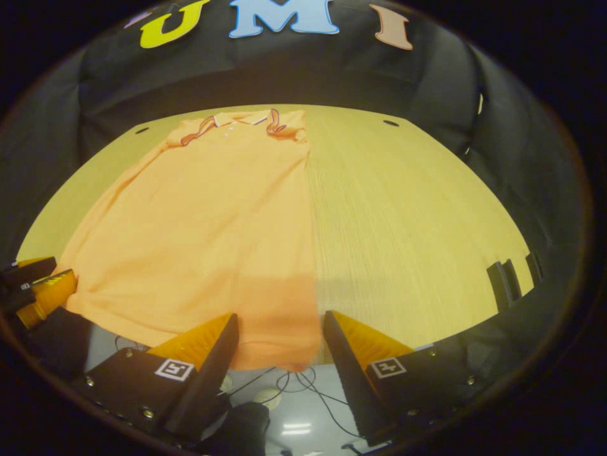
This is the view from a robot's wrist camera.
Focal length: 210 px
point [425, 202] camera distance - 10.2 in
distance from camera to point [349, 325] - 4.7 in
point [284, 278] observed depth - 6.7 in
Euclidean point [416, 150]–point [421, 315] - 16.5 in
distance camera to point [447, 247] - 8.1 in
